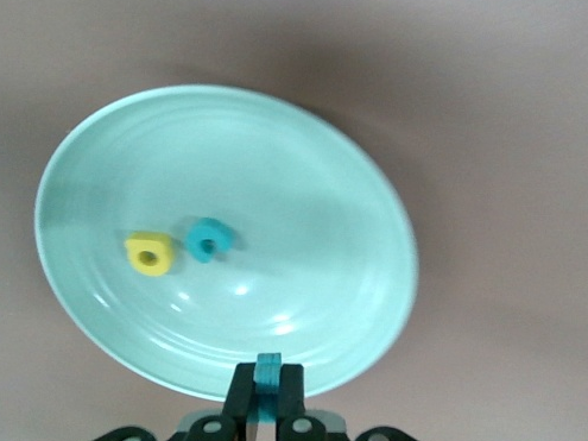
Which of the thin teal letter at 267,371 and point 87,42 is at the greater distance from the camera? Answer: Point 87,42
Which of point 542,164 and point 278,336 is at the greater distance from the camera? Answer: Point 278,336
Which of point 160,224 and point 86,61 is at the greater distance from the camera? Answer: Point 160,224
How far does the camera sit from point 545,127 (centimetres)? No need to be exact. Answer: 21 centimeters
the camera and point 189,30 less than 16 centimeters apart? (yes/no) Answer: No
What's the spatial distance between the thin teal letter at 267,371 and point 542,164 (centimetres)? No need to be exact. Answer: 17 centimeters
